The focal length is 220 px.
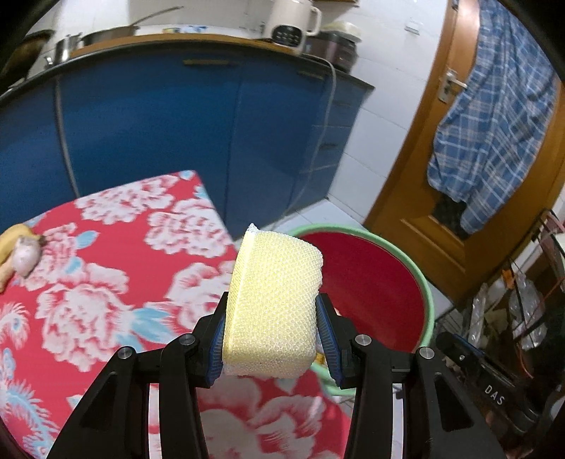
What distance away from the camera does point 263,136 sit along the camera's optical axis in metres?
0.676

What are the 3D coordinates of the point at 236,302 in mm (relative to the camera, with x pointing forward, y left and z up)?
(101, 20, -29)

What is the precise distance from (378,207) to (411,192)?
0.716ft

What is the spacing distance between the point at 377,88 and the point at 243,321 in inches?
48.37

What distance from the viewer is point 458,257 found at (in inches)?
33.61

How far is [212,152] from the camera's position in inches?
22.86

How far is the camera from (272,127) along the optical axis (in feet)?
2.212

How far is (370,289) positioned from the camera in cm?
37.4

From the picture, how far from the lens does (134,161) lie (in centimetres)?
42.1

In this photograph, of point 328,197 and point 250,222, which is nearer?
point 250,222

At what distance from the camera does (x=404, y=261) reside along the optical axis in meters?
0.306

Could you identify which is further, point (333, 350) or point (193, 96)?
point (193, 96)

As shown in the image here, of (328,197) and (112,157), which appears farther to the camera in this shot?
(328,197)

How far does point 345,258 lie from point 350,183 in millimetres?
986

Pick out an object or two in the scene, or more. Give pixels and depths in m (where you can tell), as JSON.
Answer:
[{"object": "banana", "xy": [14, 235]}, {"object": "garlic bulb", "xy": [27, 254]}, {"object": "plaid shirt", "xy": [494, 117]}, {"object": "red floral tablecloth", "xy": [106, 268], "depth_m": 0.183}, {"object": "yellow mesh sponge", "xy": [279, 268]}]

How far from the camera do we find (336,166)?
3.914 feet

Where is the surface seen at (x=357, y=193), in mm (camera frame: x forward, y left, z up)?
(1221, -479, 288)

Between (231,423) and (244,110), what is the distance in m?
0.680
